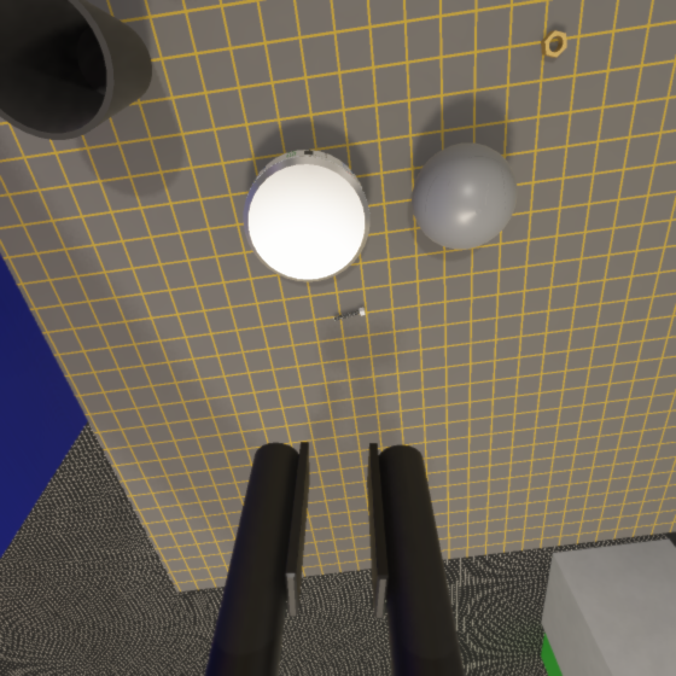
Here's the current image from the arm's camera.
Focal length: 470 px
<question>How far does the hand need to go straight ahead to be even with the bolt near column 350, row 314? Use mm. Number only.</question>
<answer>246</answer>
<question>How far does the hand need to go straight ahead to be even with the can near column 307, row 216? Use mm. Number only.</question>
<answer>214</answer>
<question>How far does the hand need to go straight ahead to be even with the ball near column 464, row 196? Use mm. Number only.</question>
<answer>191</answer>
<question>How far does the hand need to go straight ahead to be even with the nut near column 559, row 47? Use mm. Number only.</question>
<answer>256</answer>
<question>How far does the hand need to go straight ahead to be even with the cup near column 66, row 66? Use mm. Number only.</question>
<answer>225</answer>
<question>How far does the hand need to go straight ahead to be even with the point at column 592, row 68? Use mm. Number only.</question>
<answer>261</answer>
